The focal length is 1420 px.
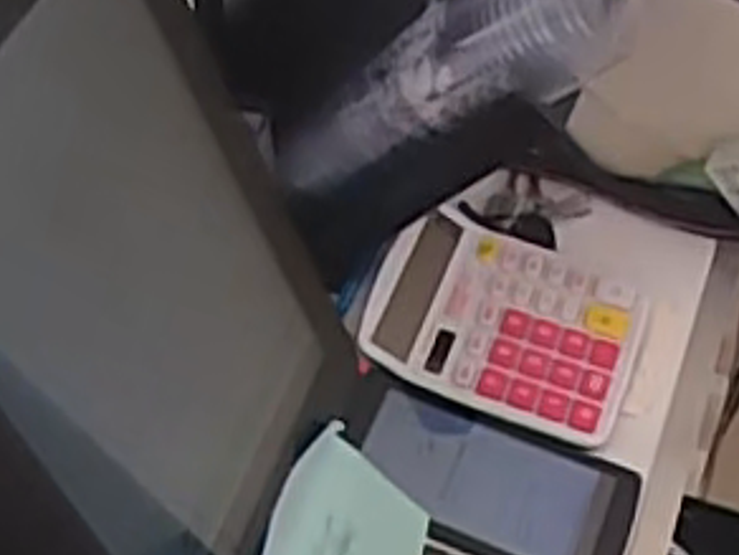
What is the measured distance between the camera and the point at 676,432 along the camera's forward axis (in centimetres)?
91.4

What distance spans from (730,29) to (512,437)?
0.24 meters

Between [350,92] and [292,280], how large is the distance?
247mm

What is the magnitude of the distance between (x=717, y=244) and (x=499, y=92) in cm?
21.1

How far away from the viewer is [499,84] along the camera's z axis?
69.4 centimetres

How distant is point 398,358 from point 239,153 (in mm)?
292

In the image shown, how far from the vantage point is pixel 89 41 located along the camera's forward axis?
0.43 metres

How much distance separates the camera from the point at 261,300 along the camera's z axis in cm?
50.3

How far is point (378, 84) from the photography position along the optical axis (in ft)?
2.40

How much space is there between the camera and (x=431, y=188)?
0.75m

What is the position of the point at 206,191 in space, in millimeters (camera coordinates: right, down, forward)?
(-55, -29, 478)

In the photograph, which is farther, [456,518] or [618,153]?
[618,153]

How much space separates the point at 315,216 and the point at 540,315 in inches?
5.40

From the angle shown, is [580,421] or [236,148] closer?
[236,148]

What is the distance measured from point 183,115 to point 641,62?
0.38 metres

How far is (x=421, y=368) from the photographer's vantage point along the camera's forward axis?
2.486 feet

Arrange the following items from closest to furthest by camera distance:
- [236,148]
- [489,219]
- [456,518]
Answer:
1. [236,148]
2. [456,518]
3. [489,219]

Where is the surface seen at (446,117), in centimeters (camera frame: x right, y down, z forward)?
(3.9, -8.1, 71.6)

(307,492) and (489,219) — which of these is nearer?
(307,492)

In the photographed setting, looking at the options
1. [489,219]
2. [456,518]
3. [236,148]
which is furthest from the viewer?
[489,219]

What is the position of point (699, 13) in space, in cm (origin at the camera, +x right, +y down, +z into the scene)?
(16.6, -13.2, 70.7)

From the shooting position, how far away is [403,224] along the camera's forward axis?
30.14 inches

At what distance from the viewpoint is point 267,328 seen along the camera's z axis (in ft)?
1.66
